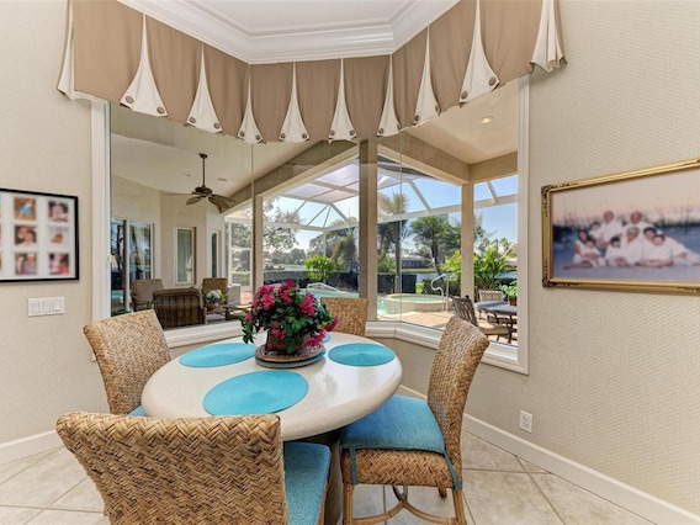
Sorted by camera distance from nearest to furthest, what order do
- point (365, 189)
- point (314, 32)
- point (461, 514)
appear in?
point (461, 514) → point (314, 32) → point (365, 189)

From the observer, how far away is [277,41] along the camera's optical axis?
2.78 m

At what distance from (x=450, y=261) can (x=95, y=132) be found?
3.45 meters

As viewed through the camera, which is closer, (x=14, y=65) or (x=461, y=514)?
(x=461, y=514)

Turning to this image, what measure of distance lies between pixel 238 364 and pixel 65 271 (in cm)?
160

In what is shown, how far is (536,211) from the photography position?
199 centimetres

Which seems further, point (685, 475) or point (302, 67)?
point (302, 67)

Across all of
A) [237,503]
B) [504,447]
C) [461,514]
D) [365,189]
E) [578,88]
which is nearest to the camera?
[237,503]

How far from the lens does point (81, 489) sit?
5.89 ft

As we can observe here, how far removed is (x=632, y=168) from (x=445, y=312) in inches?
85.6

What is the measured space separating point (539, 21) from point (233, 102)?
7.73 feet

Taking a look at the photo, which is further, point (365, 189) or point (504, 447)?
point (365, 189)

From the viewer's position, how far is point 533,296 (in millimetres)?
2011

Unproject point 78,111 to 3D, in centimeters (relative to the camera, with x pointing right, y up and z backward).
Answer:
(-193, 107, -222)

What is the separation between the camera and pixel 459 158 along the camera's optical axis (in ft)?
12.5

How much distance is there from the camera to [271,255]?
393 centimetres

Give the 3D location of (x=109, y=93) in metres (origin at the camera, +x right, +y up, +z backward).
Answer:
(-1.66, 1.17, -2.16)

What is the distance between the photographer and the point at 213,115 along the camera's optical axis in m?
2.63

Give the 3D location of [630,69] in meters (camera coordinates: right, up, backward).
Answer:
(1.47, 1.01, -1.60)

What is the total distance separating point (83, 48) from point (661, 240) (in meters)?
3.63

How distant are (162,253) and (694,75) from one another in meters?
3.93

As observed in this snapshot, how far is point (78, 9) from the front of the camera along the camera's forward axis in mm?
2095

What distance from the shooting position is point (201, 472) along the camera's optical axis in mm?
675
